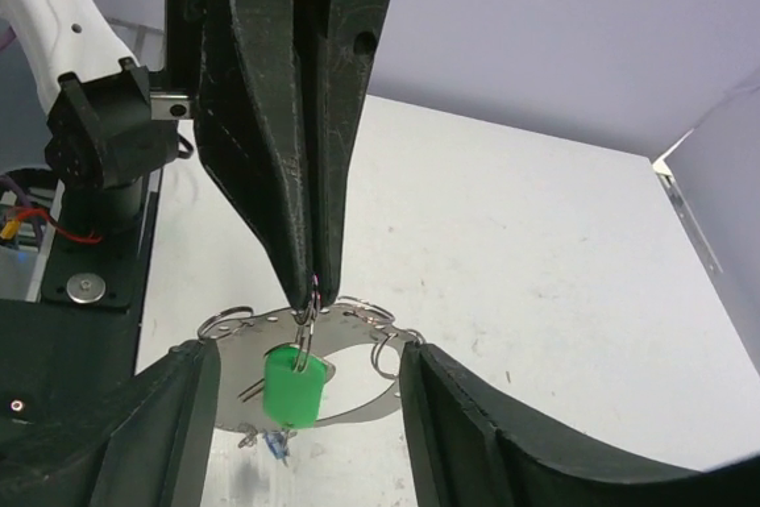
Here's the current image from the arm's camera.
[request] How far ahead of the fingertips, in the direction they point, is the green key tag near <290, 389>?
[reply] Something like 9 millimetres.
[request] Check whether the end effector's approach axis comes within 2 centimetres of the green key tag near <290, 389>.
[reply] no
